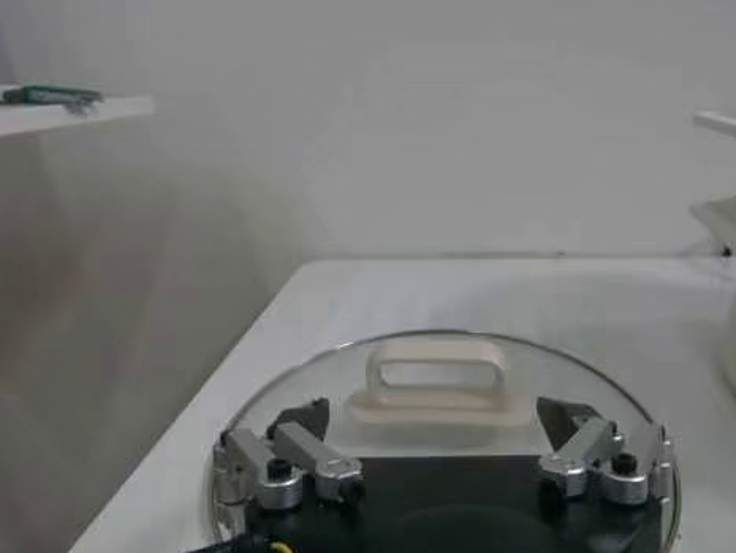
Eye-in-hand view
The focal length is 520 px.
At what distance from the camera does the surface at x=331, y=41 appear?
59.8cm.
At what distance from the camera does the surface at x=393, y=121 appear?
61.8cm.
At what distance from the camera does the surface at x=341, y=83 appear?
61.3cm.
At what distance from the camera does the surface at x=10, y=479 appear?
97.9cm.
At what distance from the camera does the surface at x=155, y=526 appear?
29.2cm.
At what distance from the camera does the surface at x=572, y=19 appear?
54.1cm.
